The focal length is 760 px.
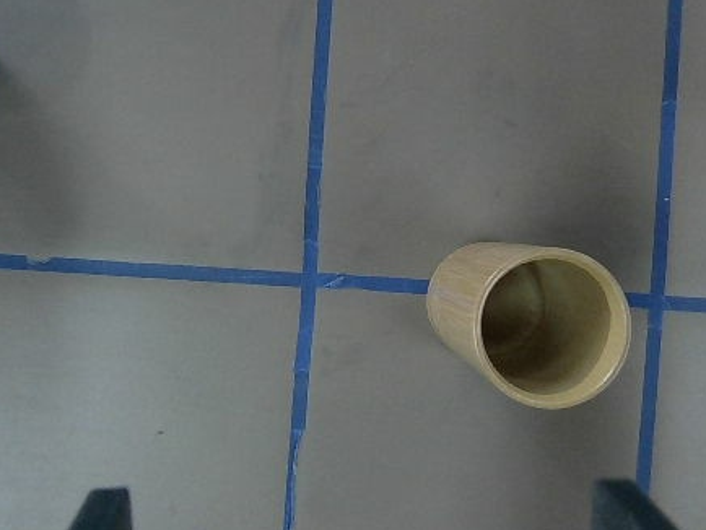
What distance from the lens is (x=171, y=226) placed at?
50.3 centimetres

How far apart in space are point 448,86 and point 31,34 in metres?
0.282

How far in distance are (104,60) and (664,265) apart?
40.4 centimetres

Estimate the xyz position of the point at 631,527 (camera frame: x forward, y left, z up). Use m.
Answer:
(0.134, -0.047, -0.044)

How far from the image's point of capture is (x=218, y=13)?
496 mm

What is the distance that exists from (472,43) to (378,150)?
9.7 centimetres

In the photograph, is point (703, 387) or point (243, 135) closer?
point (243, 135)

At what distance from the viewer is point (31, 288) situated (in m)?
0.499

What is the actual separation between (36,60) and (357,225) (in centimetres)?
24.2

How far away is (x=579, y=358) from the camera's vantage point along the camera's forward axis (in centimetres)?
43.1

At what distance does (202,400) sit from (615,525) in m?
0.404

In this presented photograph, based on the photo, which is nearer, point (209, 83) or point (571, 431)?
point (209, 83)

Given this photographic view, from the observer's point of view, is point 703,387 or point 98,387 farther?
point 703,387

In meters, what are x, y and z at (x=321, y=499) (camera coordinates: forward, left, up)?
(0.524, 0.022, -0.160)

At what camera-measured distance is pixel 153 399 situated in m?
0.510

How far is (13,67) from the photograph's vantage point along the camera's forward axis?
48.8cm

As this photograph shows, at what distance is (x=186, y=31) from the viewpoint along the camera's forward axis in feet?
1.625

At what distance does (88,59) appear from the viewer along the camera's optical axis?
49.1 cm

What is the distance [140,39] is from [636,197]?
1.156ft

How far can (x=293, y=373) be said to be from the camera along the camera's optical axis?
20.34 inches

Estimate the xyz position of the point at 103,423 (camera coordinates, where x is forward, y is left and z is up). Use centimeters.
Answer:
(50.9, 16.9, -10.8)
